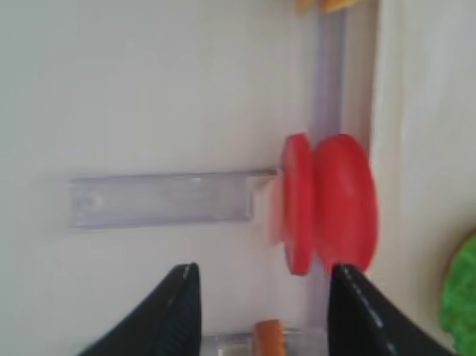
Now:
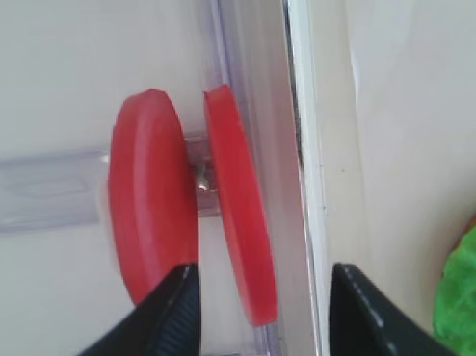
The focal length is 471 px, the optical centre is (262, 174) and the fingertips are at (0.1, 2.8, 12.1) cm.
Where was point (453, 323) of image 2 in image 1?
[453, 302]
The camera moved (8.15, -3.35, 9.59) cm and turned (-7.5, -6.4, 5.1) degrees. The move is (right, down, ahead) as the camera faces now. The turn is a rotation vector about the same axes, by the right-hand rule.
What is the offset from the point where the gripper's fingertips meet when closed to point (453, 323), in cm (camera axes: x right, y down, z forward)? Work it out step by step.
In image 1: (453, 302)
Lens distortion: small
Without the rotation = (453, 302) rotated by (7.5, 6.4, -5.1) degrees = (520, 223)
Shift in y = 223 - 323 = -100 px
Pixels from centre = 223 - 174 = 49 px
Depth = (focal length * move down - pixels from centre * move ahead) / shift = (471 * (-3.35) - 49 * 9.59) / (-100) = (-1577.85 - 469.91) / (-100) = -2047.76 / (-100) = 20.5 cm
Right of the camera = (x - centre x) * depth / focal length = (453 - 262) * 20.5 / 471 = 8.3 cm
Down from the camera = (y - centre y) * depth / focal length = (323 - 174) * 20.5 / 471 = 6.5 cm
Offset = (right, down, depth) - fingertips = (8.3, 6.5, 20.5) - (0.1, 2.8, 12.1) = (8.2, 3.7, 8.4) cm
Would the fingertips close on that exact spot? no
